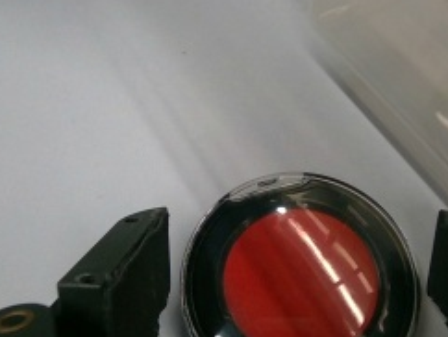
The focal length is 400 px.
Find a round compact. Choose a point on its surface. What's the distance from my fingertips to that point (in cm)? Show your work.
Where the fingertips would meet: at (292, 226), depth ≈ 11.2 cm
Round compact: at (298, 289), depth ≈ 10.5 cm
Forward = object depth - fingertip depth = 10.5 - 11.2 = -0.7 cm
Right of the fingertips ≈ 0.1 cm
Down from the fingertips ≈ 1.6 cm
Distance = √(forward² + right² + down²) = √((-0.7)² + 0.1² + 1.6²) = 1.7 cm
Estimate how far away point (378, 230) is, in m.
0.112
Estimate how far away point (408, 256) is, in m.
0.108
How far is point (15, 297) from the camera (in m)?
0.110
